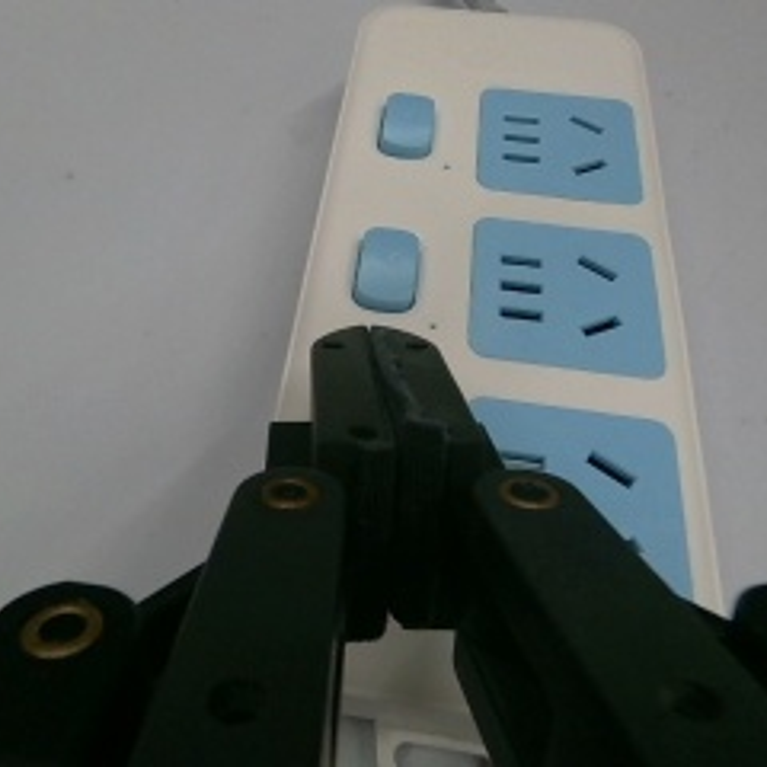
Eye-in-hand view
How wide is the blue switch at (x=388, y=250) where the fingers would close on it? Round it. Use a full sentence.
To fit around the blue switch at (x=388, y=250), the fingers should spread 1cm.

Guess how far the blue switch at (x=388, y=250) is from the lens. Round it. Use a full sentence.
The range from the camera to the blue switch at (x=388, y=250) is 13cm.

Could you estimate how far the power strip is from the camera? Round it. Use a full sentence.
In camera coordinates, the power strip has a depth of 14cm.

